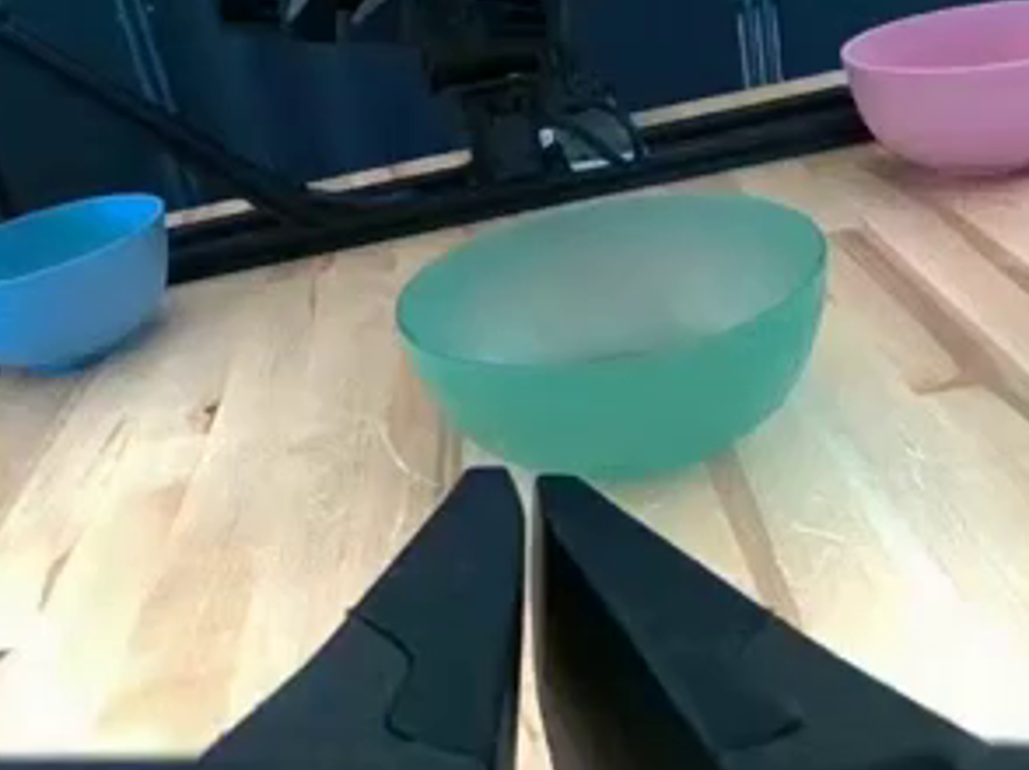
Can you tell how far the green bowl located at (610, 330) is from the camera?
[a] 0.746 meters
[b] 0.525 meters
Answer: [b]
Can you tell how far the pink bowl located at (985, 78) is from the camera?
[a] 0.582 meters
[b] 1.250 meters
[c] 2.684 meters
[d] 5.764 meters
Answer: [a]
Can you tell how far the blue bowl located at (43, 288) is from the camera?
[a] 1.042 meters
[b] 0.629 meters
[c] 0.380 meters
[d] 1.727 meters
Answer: [b]
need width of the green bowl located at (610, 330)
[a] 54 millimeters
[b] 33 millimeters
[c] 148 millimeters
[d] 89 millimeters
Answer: [c]
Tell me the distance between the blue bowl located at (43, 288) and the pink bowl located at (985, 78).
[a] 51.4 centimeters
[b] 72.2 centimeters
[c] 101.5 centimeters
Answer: [a]
